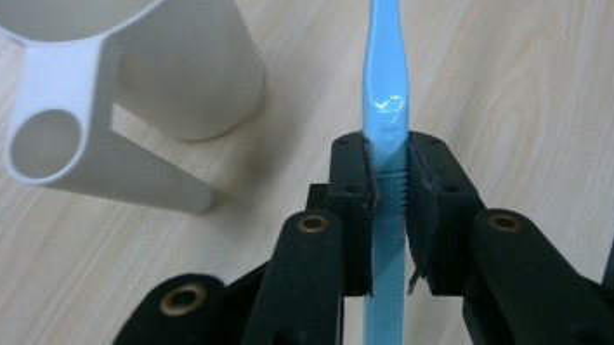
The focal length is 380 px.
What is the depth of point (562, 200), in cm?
18.2
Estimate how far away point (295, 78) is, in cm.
21.0
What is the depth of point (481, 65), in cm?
20.7
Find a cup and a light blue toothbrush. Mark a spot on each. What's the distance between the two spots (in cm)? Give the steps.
Cup: at (125, 25), depth ≈ 11.2 cm
Light blue toothbrush: at (384, 59), depth ≈ 9.3 cm
Difference in the image plane ≈ 7.7 cm
Depth difference = 11.2 - 9.3 = 1.9 cm
Straight-line distance = √(difference in the image plane² + depth difference²) = √(7.7² + 1.9²) = 7.9 cm
